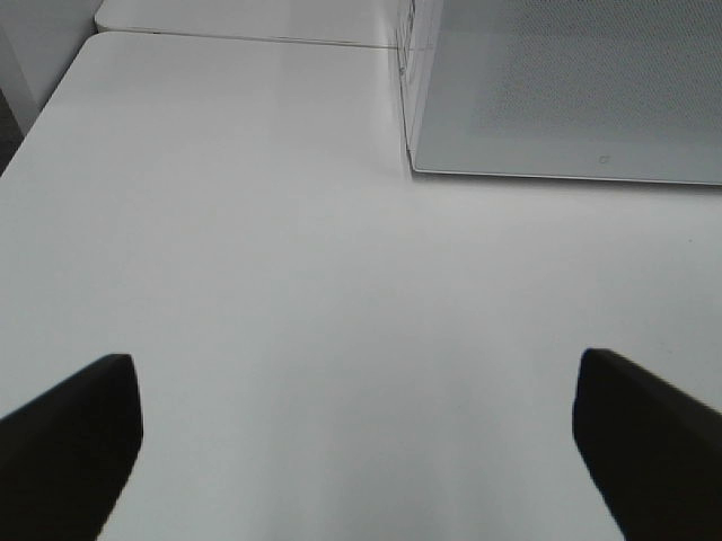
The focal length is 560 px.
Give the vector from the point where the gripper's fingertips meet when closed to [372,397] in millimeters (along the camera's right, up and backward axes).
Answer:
(9, -67, -243)

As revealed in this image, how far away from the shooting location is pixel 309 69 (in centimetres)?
62.6

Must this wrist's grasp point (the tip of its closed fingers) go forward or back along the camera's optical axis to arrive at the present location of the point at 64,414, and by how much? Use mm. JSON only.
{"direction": "back", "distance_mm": 29}

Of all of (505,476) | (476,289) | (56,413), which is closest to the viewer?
(56,413)

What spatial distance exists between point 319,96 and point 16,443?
544mm

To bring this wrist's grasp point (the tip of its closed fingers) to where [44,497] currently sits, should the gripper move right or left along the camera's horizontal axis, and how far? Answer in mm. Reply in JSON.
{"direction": "left", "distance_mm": 48}

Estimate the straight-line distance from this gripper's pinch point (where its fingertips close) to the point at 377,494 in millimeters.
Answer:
231

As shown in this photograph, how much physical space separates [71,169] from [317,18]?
368mm

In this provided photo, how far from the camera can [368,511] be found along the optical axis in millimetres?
316

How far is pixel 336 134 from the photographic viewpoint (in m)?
0.551

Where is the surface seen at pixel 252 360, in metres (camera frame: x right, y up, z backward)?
(-0.072, -0.077, -0.376)

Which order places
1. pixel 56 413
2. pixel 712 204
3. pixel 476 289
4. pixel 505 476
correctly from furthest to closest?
pixel 712 204 > pixel 476 289 > pixel 505 476 > pixel 56 413

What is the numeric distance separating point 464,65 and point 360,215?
146mm

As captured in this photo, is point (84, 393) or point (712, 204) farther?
point (712, 204)

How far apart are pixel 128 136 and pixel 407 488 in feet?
1.317

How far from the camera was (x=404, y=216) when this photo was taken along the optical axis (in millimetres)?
478

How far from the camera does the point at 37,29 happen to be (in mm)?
551

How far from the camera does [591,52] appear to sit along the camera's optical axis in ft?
1.353

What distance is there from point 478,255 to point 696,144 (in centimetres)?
21.1

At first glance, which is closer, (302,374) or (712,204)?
(302,374)

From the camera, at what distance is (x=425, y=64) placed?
0.441 meters

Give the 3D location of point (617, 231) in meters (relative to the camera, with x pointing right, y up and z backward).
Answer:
(0.220, 0.012, -0.477)

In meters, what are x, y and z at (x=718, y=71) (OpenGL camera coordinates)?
(0.271, 0.132, -0.424)

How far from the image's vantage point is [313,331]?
394 mm

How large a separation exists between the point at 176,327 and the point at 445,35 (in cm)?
28.4

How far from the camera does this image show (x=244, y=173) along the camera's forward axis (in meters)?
0.505
